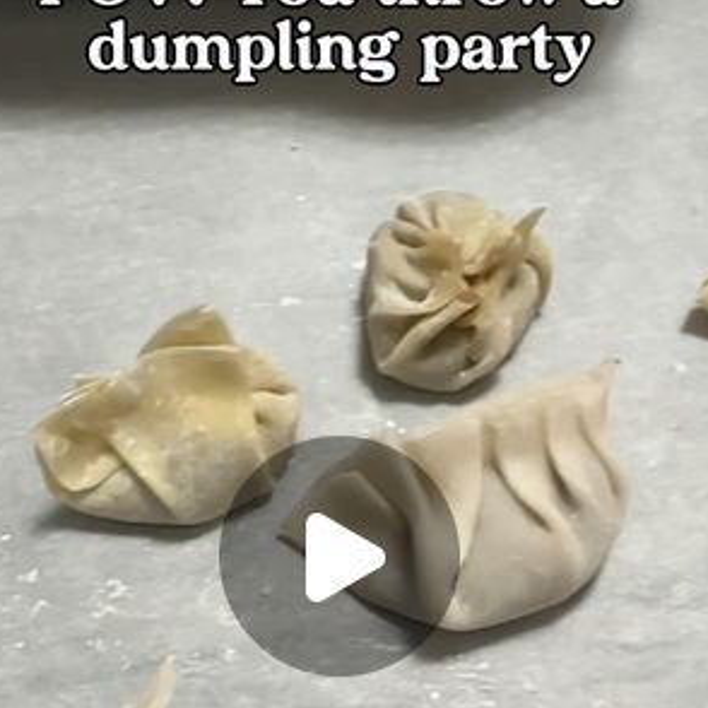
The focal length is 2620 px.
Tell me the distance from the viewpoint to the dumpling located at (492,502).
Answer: Estimated at 62.6 centimeters.
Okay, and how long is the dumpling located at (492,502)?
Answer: My estimate is 7.8 centimeters.
